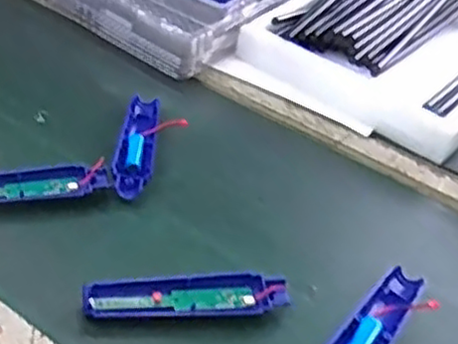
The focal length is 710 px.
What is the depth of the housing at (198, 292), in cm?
59.2
